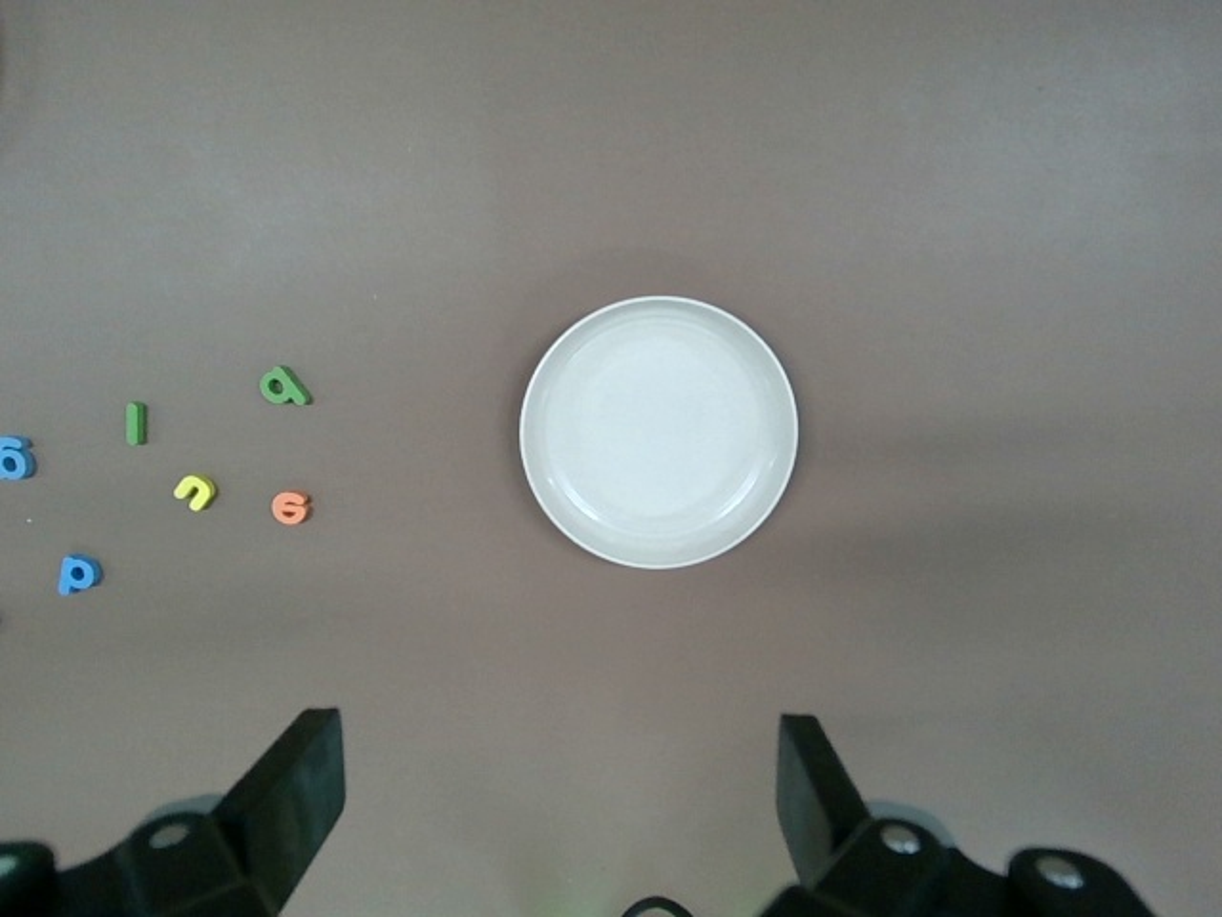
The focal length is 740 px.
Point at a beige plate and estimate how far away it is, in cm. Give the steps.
Pixel: (659, 434)
Endpoints: (520, 432), (799, 432)
Apparent size = 799 - 520 = 279 px
Actual size ≈ 20.0 cm
Depth = focal length × actual size / apparent size = 740 × 20.0 / 279 = 53.0 cm
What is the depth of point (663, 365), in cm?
53.7
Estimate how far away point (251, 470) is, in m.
0.56
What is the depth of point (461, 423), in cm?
55.1
